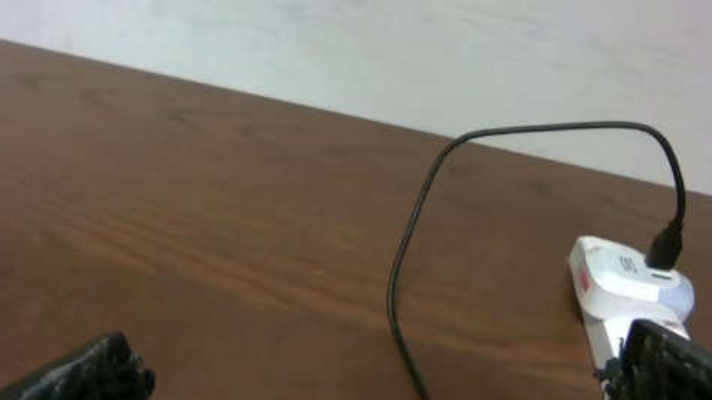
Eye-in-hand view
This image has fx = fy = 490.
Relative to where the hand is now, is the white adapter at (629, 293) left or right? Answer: right
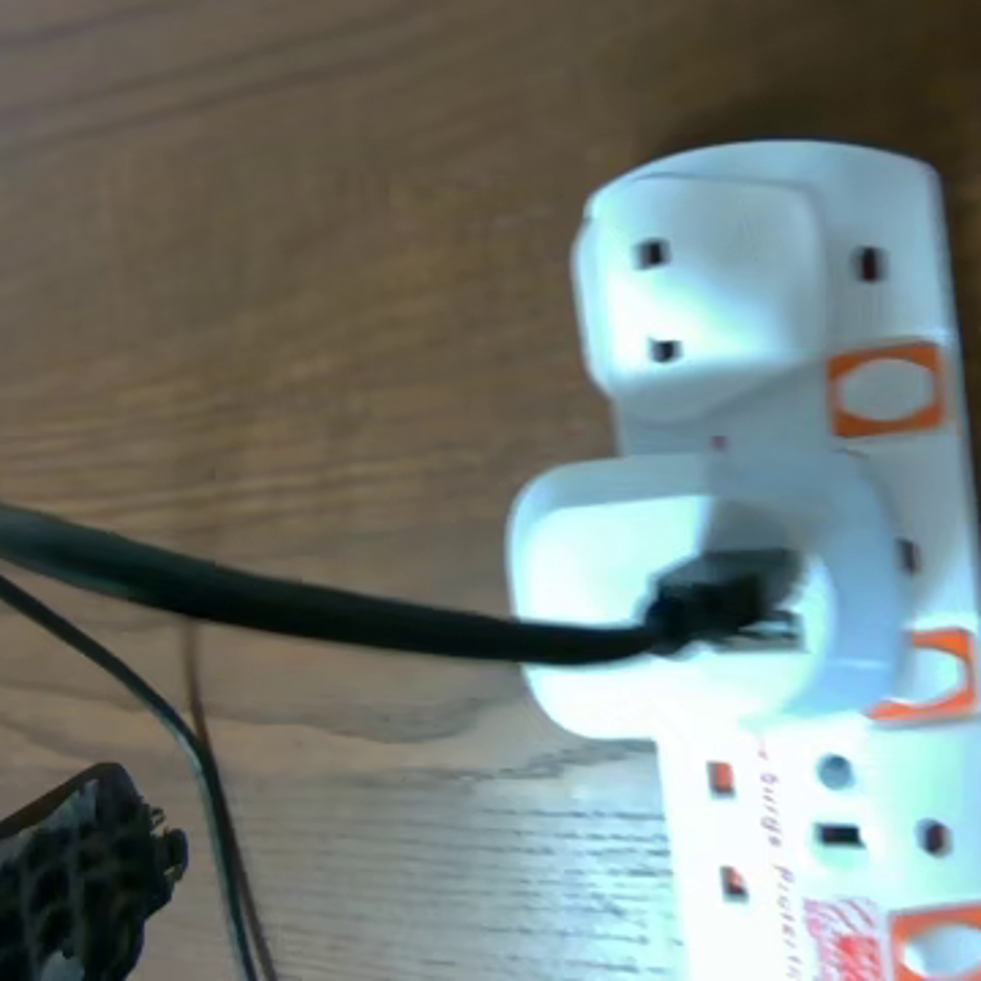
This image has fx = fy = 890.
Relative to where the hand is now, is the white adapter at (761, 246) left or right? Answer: right
